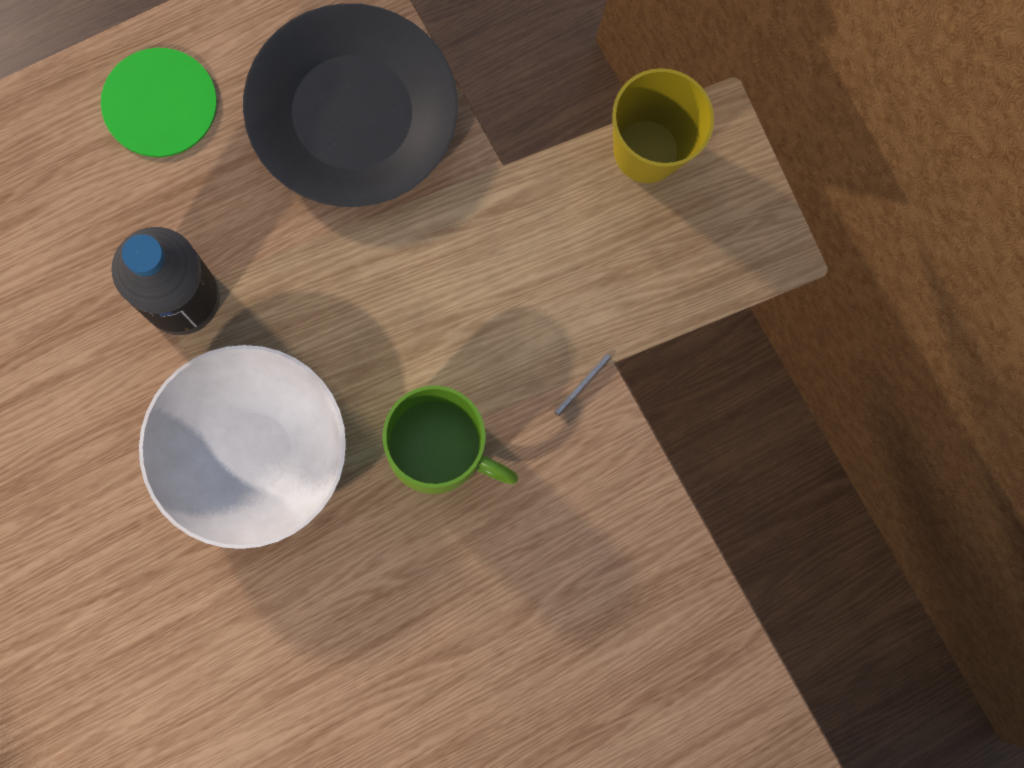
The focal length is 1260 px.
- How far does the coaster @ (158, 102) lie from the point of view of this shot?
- 114.0cm.
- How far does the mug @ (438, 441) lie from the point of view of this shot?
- 110.8cm.
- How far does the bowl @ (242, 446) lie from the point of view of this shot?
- 109.7cm.
